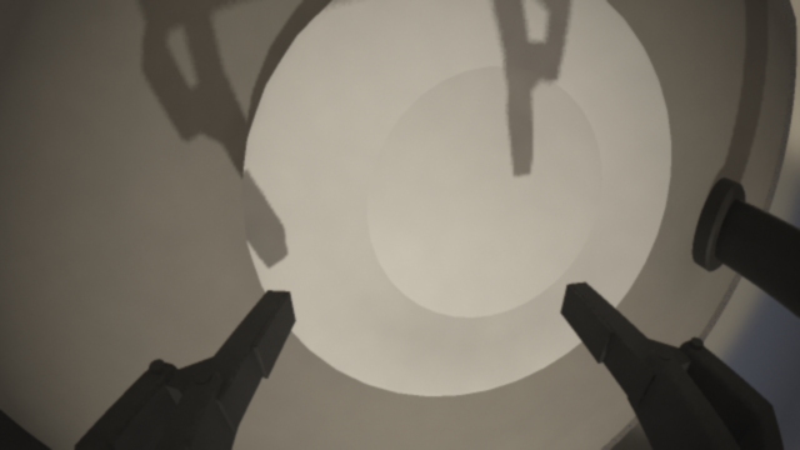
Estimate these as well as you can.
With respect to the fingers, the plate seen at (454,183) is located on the right.
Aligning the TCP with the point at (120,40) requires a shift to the left.
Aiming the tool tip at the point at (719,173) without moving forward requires 0.273 m right and 0.049 m up.
